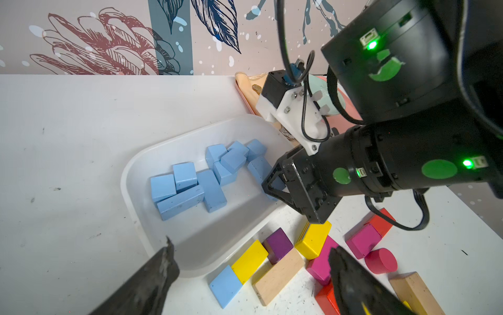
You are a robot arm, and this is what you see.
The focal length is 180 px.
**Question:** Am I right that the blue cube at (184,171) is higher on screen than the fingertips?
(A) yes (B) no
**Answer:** A

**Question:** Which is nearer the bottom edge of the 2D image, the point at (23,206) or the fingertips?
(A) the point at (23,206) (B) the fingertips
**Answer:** B

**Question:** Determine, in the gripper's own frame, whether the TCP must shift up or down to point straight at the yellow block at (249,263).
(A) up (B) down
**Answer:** B

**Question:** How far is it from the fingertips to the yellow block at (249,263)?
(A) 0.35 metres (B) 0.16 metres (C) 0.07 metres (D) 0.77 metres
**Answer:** B

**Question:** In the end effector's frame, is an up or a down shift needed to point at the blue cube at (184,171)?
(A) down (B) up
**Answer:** A

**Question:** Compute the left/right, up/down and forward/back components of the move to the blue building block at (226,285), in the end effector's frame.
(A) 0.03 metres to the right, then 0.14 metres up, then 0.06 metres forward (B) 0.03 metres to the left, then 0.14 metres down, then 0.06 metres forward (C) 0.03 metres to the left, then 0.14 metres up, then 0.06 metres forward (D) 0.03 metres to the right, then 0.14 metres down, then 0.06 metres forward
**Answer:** B

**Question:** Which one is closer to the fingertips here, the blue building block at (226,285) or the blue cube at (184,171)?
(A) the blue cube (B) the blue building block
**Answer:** B

